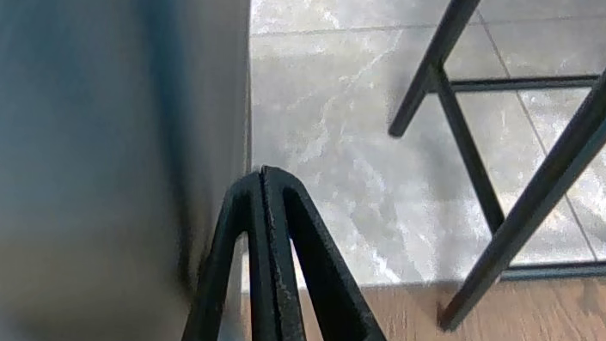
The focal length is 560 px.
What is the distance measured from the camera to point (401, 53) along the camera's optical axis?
1227 mm

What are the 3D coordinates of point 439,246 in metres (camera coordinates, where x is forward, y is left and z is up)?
(0.935, -0.216, -0.124)

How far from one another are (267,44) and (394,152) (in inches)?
15.13

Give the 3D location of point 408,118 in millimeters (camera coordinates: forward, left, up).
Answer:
(1032, -181, 89)

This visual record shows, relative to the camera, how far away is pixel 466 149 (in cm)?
82.9

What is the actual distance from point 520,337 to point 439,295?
0.403 ft

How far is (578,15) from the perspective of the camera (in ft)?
4.384

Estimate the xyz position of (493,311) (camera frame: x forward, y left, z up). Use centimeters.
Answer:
(87.1, -28.2, -21.3)

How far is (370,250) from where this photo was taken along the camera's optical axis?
91.8 cm

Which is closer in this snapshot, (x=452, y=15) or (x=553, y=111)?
(x=452, y=15)

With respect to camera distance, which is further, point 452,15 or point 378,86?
point 378,86

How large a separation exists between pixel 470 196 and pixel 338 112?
0.951 ft

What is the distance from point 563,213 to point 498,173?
0.121m

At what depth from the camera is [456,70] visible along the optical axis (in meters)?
1.203

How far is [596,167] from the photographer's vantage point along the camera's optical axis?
1.059 meters

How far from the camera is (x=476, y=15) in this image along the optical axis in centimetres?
132.0

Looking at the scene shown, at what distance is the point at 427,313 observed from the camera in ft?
2.819

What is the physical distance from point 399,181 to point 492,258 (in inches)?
12.35

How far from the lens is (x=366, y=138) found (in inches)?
42.12

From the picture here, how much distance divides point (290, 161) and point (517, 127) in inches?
16.95
